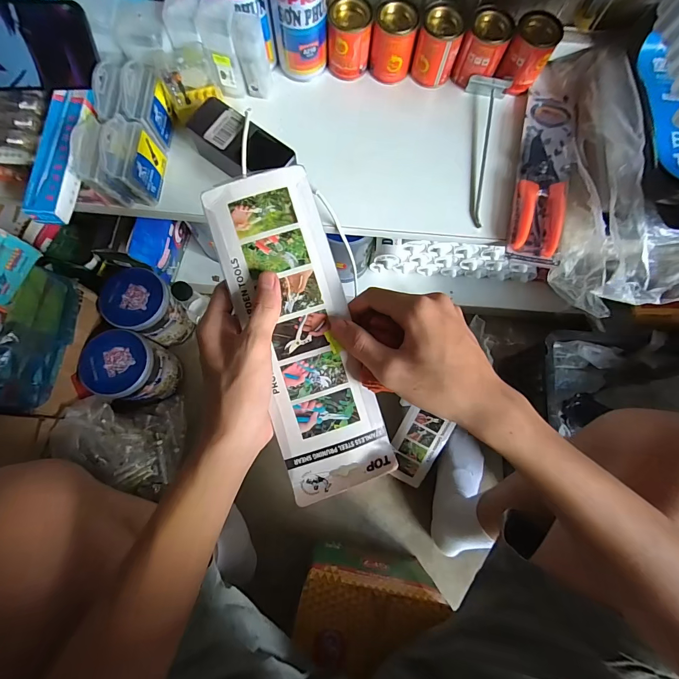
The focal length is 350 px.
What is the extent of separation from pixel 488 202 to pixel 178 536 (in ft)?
1.59

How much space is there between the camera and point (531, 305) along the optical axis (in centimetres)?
74.1

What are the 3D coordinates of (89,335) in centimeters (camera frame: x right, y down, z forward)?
(-43.6, -0.7, 61.2)

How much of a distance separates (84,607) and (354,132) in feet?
2.01

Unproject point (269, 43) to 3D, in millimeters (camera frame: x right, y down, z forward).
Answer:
(-90, -380, 450)

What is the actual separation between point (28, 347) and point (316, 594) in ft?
1.73

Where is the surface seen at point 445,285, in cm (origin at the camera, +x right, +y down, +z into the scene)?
(22.5, -11.5, 74.6)

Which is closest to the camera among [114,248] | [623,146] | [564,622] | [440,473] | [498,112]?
[564,622]

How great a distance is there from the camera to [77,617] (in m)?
0.23

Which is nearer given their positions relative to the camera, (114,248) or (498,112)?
(498,112)

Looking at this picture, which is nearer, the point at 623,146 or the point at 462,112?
the point at 623,146

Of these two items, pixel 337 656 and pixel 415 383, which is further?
pixel 337 656

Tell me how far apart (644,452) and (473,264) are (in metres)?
0.46

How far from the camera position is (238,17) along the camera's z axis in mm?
393

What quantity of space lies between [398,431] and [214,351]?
1.663 ft

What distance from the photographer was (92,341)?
1.986ft

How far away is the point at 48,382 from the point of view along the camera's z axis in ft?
1.72

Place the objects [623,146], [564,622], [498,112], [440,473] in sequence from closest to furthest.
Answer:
[564,622] → [623,146] → [498,112] → [440,473]

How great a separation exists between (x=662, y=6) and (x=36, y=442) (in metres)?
0.95

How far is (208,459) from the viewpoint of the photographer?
0.790ft

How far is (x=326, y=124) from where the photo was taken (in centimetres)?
52.6

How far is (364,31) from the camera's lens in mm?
432

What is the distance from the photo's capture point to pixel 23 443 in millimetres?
487
